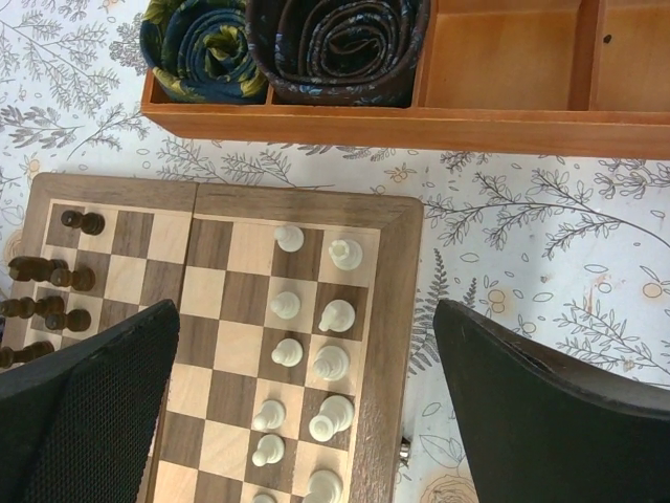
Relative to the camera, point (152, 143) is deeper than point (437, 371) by 6.4 cm.
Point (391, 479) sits 24.5 cm from the camera.
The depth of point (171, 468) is 27.2 cm.
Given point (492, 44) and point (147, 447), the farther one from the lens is point (492, 44).
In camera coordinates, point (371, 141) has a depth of 28.6 cm.
